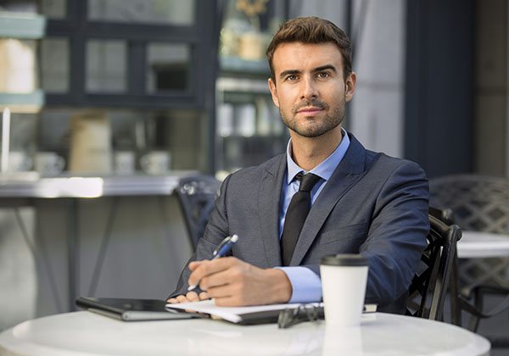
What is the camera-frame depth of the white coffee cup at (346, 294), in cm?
187.8
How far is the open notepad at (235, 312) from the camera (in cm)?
192.8
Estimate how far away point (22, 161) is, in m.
5.676
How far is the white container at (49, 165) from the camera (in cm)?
573.0
